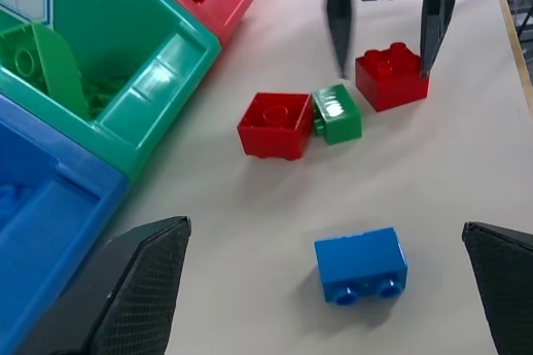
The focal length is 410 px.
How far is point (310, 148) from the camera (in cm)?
22.1
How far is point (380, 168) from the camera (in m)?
0.20
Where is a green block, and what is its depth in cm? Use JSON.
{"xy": [336, 123], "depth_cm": 21.1}
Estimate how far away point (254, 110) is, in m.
0.22
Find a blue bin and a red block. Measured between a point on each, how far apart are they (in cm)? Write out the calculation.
Blue bin: pixel (44, 197), depth ≈ 15.8 cm
Red block: pixel (387, 75), depth ≈ 22.3 cm
Gap in the image plane ≈ 16.3 cm
Depth gap = 22.3 − 15.8 = 6.5 cm
Distance = √(gap in the image plane² + depth gap²) = √(16.3² + 6.5²) = 17.5 cm
